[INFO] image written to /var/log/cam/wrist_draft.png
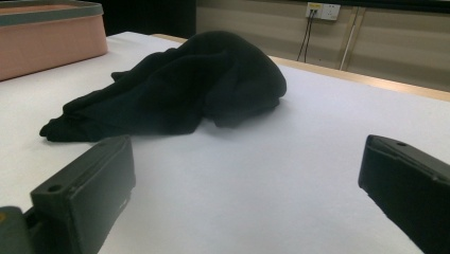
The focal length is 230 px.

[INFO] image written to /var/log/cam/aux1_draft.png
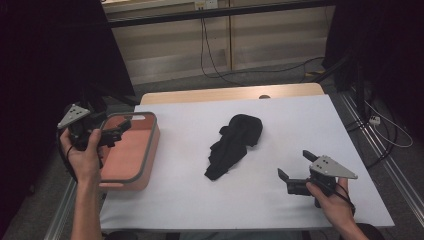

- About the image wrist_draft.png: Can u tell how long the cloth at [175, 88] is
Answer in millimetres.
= 243
